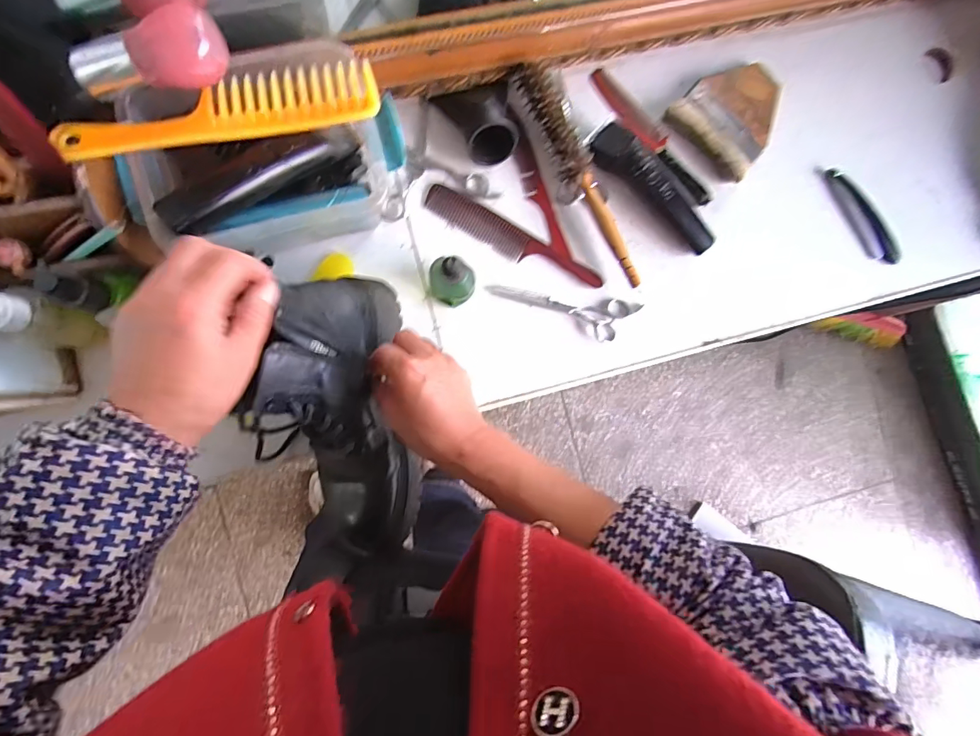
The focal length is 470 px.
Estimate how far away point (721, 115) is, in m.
0.514
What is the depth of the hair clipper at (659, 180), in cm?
50.7
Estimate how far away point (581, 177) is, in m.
0.482
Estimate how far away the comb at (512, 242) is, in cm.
51.0
